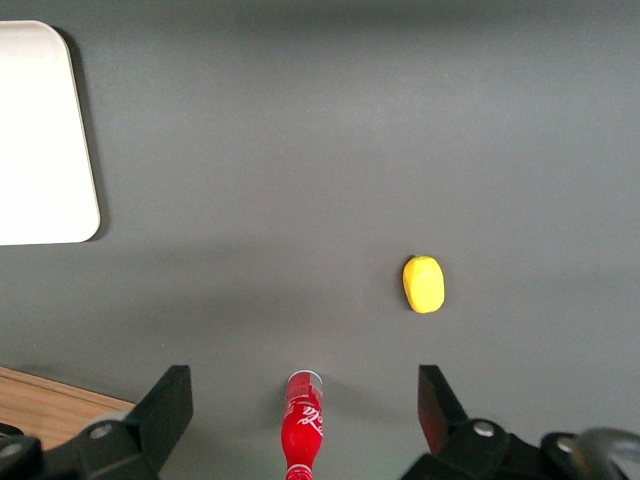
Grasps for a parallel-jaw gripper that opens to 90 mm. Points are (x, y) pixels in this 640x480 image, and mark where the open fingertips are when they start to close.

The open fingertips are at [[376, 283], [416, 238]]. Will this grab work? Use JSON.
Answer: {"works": false, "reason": "misses"}

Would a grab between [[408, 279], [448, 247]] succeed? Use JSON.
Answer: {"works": false, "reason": "finger_hits_object"}

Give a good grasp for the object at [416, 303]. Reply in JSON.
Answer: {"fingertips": [[395, 283], [445, 277]]}

